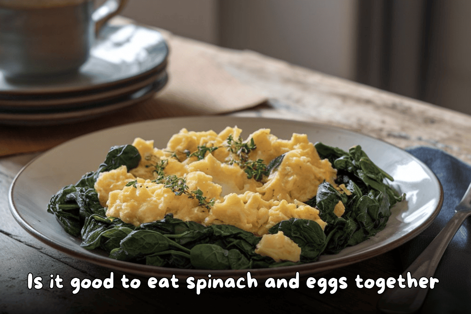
Q1. Range to the fresh thyme sprig at (201, 151)?
[1] 1300 mm
[2] 528 mm
[3] 828 mm
A1. [2]

Q2. How much length does the scrambled egg at (221, 183) have?
[1] 78 mm
[2] 150 mm
A2. [2]

